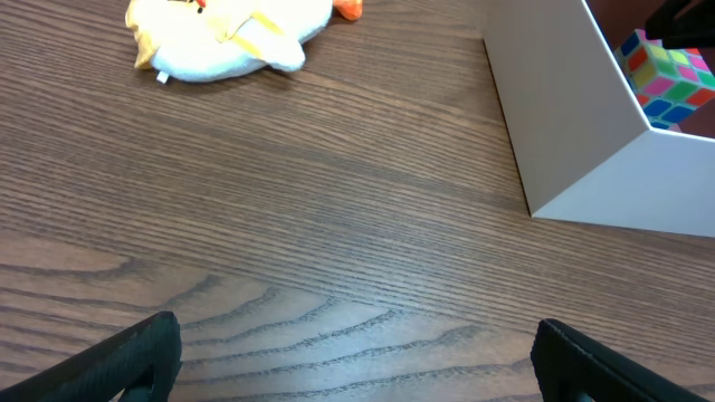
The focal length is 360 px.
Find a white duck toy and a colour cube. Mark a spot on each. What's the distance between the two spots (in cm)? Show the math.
White duck toy: at (207, 39), depth: about 21.3 cm
Colour cube: at (671, 79), depth: about 27.6 cm
Difference across the image: about 33.0 cm
Depth difference = 27.6 - 21.3 = 6.3 cm
Straight-line distance = sqrt(difference across the image^2 + depth difference^2) = sqrt(33.0^2 + 6.3^2) = 33.6 cm
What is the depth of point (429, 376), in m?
0.176
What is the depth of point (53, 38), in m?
0.227
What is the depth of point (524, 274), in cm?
21.8
